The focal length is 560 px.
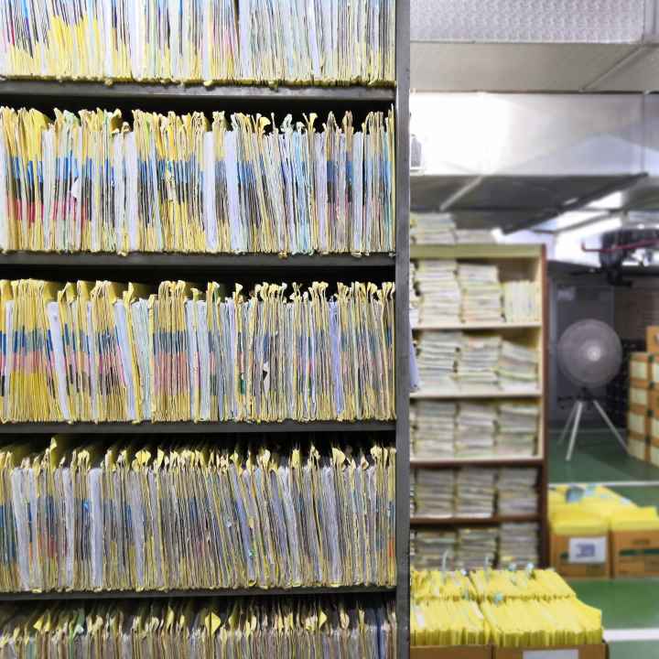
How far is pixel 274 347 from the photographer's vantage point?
1.46m

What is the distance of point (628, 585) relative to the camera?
3.65 meters

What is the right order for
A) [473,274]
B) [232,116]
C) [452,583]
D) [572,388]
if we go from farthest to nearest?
[572,388], [473,274], [452,583], [232,116]

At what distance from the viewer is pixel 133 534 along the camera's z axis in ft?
4.74

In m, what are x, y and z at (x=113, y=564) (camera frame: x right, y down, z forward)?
(-0.55, 0.60, 1.45)

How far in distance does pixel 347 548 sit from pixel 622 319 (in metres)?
7.81

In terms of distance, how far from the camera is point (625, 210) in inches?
228

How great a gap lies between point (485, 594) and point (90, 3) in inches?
105

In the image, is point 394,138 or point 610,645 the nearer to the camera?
point 394,138

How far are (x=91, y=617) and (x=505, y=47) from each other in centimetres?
247

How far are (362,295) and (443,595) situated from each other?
1.78 meters

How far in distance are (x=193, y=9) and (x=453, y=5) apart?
1.20 m

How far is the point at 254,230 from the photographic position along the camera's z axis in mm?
1461

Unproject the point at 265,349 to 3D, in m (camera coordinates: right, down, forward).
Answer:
(-0.16, 0.05, 1.46)

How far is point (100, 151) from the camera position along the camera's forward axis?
1.43m

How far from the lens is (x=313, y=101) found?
58.3 inches

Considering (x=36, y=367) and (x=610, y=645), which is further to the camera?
(x=610, y=645)

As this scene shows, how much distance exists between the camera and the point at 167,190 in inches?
56.8

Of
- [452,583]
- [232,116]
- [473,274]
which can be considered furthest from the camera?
[473,274]

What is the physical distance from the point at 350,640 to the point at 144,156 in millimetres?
1358

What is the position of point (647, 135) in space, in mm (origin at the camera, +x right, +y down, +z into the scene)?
(2233, -1365, 3957)

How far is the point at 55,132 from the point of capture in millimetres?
1419
